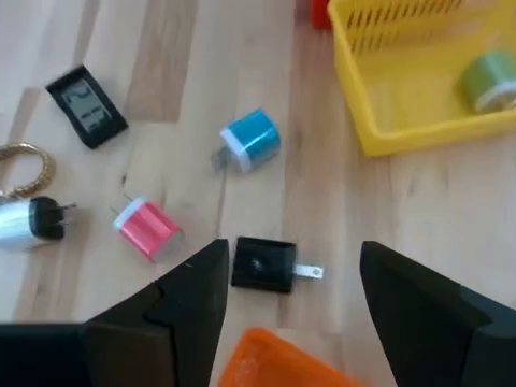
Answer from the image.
Should the end effector go left or right so it's aligned with the green roll?
Answer: I'm going with right.
State the lateral offset of the black plug block with respect to the gripper tips. Measure in centimetres.
Answer: Estimate: 0.9 cm to the left.
Estimate the camera's range to the black plug block. Measure in centimetres.
Answer: About 21.0 cm from the camera.
how far till the fingertips are even with the green roll
Measure in centimetres.
Answer: Around 16.8 cm forward.
